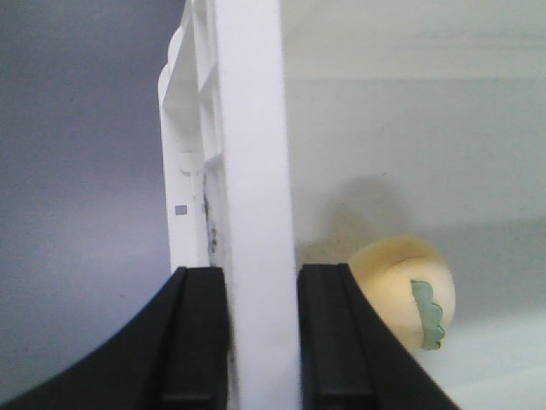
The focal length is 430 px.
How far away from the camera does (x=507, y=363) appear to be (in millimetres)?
364

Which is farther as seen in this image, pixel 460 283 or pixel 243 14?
pixel 460 283

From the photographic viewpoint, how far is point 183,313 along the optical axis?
8.8 centimetres

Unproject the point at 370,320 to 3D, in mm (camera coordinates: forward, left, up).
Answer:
(84, -19, -22)

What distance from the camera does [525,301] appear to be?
0.382m

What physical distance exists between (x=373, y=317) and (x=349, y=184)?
0.862ft

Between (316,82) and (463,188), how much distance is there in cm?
15.7

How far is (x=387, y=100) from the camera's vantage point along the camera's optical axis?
0.358m

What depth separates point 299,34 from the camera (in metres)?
0.246

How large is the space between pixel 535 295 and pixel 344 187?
201mm

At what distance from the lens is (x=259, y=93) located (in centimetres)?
8.5

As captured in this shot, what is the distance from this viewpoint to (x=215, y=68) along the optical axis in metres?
0.091

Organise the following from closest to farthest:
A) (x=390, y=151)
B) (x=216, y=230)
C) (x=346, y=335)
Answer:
(x=346, y=335)
(x=216, y=230)
(x=390, y=151)

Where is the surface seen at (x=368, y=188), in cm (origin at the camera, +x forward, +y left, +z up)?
(34.7, -7.6, 1.3)

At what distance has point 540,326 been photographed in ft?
1.252

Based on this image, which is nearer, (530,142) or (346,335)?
(346,335)

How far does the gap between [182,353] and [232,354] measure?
0.013 meters

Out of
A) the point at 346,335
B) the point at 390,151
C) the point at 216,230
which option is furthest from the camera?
the point at 390,151

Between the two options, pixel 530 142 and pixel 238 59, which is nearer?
pixel 238 59

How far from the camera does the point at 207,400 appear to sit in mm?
69

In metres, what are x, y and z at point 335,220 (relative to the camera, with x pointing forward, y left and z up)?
(0.335, -0.048, -0.012)

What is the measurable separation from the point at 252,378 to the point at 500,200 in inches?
14.41

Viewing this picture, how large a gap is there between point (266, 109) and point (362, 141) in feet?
0.905
